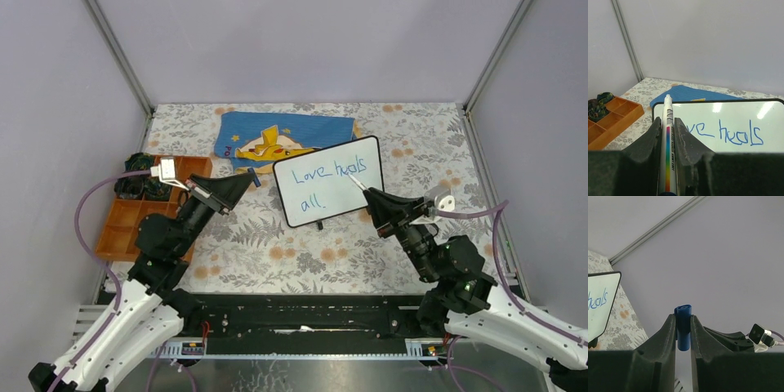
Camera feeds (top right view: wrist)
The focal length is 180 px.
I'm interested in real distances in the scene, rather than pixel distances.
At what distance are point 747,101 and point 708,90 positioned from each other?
0.424 metres

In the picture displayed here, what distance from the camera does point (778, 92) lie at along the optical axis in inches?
27.95

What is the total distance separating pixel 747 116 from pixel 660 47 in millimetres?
625

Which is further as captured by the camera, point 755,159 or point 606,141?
point 606,141

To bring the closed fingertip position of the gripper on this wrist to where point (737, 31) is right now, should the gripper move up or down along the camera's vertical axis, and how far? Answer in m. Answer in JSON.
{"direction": "up", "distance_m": 0.260}

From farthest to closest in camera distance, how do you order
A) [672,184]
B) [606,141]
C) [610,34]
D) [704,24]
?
[610,34], [704,24], [606,141], [672,184]

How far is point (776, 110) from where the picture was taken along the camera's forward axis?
0.359 metres

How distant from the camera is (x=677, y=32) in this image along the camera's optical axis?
0.776m

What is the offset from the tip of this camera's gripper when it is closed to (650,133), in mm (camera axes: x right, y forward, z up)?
(-7, -43, -1)

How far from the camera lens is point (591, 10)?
0.758m

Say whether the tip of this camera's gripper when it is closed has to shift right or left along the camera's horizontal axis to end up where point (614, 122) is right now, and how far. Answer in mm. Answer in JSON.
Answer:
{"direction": "left", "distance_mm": 283}

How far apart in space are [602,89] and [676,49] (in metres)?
0.422

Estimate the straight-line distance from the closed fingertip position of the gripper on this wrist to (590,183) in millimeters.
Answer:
120

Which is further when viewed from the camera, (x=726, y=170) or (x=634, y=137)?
(x=634, y=137)

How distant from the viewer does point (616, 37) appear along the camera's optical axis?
0.885m

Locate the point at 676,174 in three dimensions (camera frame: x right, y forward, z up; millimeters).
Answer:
(-5, 95, -41)

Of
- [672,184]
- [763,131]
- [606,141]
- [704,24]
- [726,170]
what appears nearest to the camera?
[726,170]

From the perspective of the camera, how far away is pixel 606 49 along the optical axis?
2.778ft

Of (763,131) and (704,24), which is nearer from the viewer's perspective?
(763,131)

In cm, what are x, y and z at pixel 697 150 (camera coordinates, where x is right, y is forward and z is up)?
(0.5, 8.2, -2.4)

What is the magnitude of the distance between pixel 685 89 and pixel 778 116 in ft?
1.692

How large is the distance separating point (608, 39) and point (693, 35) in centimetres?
43.3

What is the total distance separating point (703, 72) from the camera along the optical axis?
2.718 ft

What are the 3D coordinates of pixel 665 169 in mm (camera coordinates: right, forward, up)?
(-11, 95, -39)

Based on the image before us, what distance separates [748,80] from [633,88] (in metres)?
0.585

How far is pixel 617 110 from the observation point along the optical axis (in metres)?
0.723

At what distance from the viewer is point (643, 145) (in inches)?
3.35
